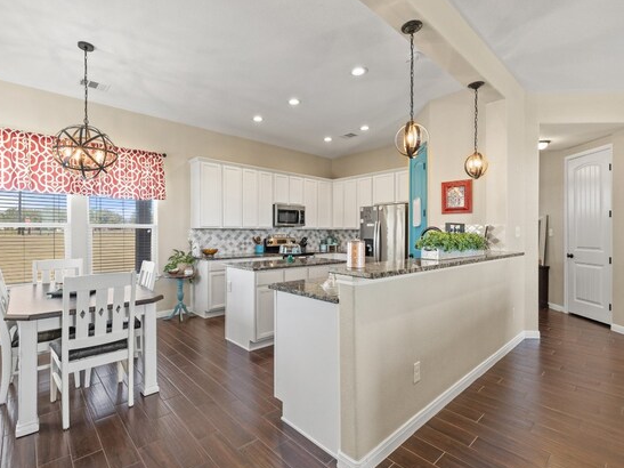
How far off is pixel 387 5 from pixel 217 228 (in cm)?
421

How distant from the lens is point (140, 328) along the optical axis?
2737 mm

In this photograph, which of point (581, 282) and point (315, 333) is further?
point (581, 282)

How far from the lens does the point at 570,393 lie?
9.17 ft

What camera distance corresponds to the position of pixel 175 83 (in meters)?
3.85

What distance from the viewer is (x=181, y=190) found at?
5.21m

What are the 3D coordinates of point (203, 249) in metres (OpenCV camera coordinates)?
(-1.79, 0.25, 5.27)

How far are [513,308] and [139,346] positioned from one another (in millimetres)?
4021

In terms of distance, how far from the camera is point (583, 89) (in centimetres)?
422

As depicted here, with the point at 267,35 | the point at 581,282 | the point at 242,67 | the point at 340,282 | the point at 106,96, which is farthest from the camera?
the point at 581,282

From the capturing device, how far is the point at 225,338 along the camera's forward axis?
157 inches

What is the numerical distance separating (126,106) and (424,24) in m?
4.08

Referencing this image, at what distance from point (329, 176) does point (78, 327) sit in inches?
247

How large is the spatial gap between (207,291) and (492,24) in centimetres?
461

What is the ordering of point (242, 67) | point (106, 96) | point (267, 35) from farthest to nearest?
point (106, 96), point (242, 67), point (267, 35)

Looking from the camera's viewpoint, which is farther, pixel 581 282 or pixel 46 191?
pixel 581 282

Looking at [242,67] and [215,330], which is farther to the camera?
[215,330]

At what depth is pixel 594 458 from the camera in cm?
201

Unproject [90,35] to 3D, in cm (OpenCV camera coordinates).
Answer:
(-200, -178, 284)

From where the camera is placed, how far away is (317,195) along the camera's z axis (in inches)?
275

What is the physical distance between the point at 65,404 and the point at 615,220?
632 centimetres

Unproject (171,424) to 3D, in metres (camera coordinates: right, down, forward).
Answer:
(-0.97, 1.31, 2.22)

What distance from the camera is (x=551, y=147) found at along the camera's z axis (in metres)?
5.43
